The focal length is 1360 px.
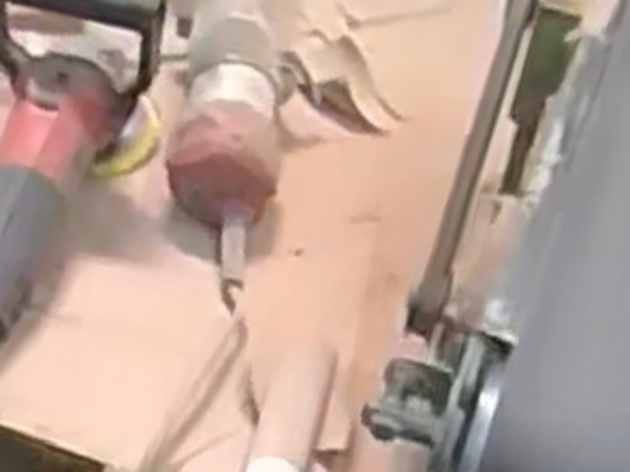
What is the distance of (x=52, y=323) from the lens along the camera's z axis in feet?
2.86

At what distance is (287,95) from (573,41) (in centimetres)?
36.7

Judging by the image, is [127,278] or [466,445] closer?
[466,445]

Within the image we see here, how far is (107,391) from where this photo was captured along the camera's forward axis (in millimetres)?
848

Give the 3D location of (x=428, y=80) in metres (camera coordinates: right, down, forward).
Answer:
(0.091, -0.126, 1.107)

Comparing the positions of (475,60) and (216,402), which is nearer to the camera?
(216,402)

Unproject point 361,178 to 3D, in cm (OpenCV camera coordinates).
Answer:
(3.5, -4.4, 103.0)

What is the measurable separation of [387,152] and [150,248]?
0.21 metres

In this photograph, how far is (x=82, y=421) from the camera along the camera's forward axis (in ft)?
2.70

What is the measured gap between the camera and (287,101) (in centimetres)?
105.2

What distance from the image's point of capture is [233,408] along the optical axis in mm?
843

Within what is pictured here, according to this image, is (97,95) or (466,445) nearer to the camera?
(466,445)

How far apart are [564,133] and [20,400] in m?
0.39

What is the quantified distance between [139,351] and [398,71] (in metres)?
0.37

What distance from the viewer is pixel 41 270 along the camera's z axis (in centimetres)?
83.5

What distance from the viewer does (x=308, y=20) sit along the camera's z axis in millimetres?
1177

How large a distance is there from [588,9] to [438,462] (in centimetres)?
31.2

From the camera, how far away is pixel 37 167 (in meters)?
0.89

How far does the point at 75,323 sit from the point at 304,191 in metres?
0.22

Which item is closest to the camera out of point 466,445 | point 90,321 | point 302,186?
point 466,445

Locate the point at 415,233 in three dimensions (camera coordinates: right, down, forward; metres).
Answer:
(0.070, -0.002, 0.962)

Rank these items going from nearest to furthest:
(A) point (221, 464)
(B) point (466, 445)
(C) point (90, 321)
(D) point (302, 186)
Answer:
(B) point (466, 445) < (A) point (221, 464) < (C) point (90, 321) < (D) point (302, 186)

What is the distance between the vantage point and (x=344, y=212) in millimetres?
996
